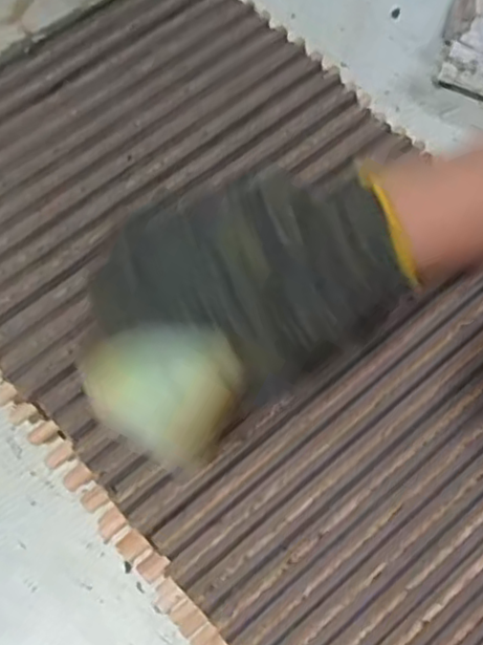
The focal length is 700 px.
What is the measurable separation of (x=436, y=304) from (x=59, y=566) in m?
0.275

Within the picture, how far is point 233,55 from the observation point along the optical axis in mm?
497

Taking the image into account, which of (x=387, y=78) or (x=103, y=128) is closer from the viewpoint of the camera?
(x=103, y=128)

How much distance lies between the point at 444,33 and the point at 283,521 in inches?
16.03

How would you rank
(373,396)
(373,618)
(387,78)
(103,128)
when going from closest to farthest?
(373,618), (373,396), (103,128), (387,78)

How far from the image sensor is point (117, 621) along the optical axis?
39.4 cm

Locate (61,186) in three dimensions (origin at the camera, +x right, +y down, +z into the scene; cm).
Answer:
(-11.3, -8.4, 45.3)

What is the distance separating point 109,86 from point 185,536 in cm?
30.1

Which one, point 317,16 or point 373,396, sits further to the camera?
point 317,16

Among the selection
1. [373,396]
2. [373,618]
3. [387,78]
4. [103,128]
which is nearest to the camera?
[373,618]

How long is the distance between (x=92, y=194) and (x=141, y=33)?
0.132 m

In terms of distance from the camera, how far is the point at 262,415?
39.0 centimetres

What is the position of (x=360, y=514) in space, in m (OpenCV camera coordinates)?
(0.065, 0.105, 0.371)

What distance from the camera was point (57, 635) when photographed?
1.283ft

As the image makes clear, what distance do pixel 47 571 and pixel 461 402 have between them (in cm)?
26.2

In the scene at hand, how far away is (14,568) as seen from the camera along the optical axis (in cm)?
40.6

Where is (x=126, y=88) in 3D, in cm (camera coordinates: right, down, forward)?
(-7.6, -15.4, 48.6)

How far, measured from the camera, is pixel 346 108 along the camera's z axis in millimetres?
478

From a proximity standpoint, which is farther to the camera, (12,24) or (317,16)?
(317,16)

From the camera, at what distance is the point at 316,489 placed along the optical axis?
0.376m

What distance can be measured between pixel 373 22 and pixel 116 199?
27.4cm

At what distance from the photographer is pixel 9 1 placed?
0.501 meters

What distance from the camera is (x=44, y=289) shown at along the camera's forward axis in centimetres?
42.2
